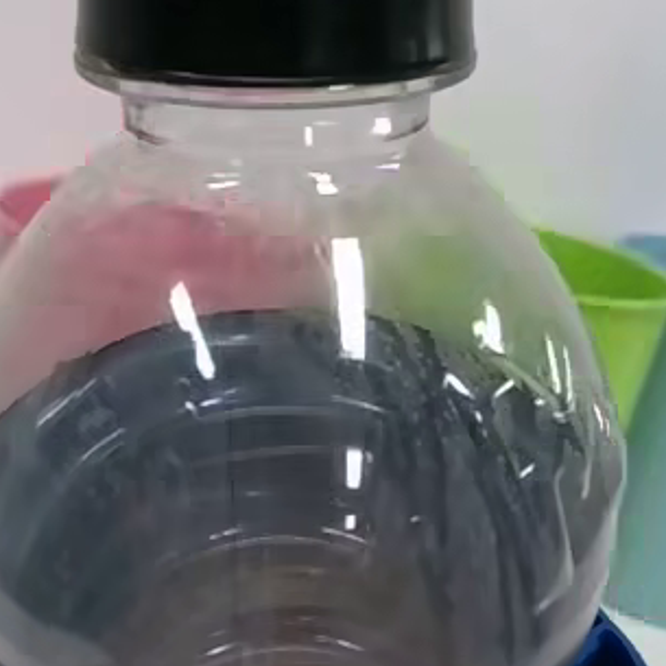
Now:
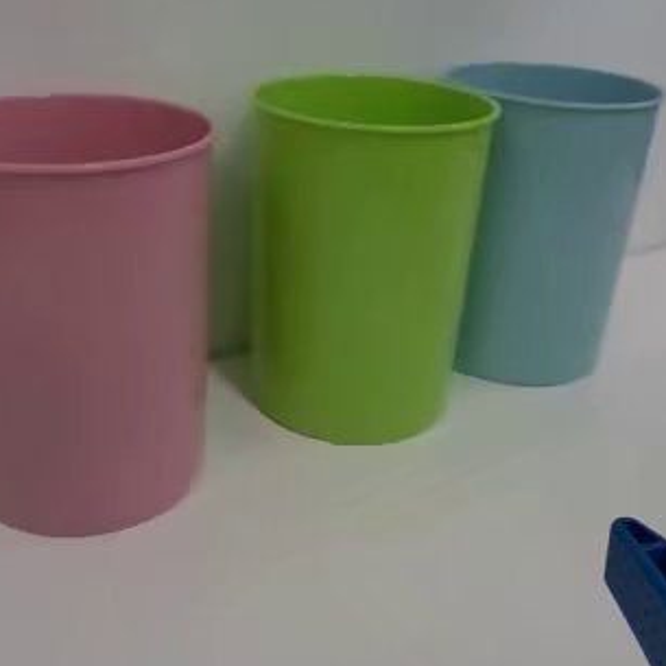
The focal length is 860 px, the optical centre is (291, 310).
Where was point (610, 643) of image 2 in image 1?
out of view
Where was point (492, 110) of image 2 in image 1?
out of view
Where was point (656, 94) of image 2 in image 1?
out of view
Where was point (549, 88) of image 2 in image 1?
out of view
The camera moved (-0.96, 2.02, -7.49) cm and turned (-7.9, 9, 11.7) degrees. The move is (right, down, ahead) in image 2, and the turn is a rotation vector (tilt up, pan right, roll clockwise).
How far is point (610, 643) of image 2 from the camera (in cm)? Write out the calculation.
Same point in image 1: out of view, so can't triangulate
Depth by eye ≈ 43.1 cm
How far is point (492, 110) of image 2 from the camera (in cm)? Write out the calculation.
Same point in image 1: out of view, so can't triangulate
Depth by eye ≈ 55.8 cm
